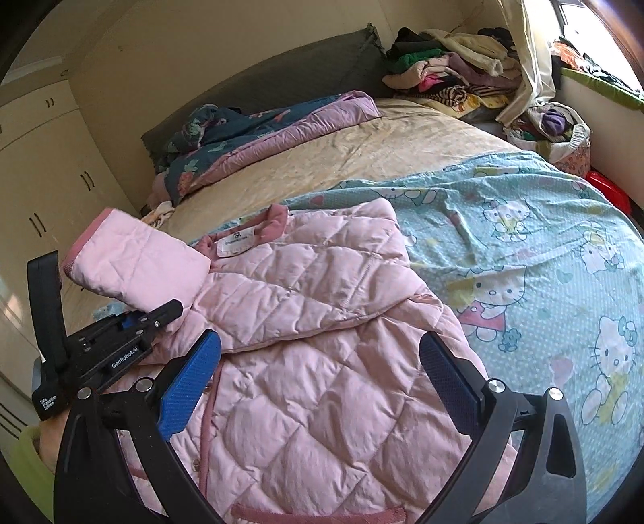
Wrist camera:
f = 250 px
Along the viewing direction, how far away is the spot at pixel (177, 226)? The spot at pixel (177, 226) sits about 34.4 in away.
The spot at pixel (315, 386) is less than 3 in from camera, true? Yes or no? no
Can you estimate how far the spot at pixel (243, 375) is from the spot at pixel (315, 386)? Somewhere around 3.3 in.
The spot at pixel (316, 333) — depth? About 9.6 in from the camera.
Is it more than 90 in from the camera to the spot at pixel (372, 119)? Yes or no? no
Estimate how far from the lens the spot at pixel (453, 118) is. About 27.0 in from the camera.
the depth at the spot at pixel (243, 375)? I'd say 9.3 in.
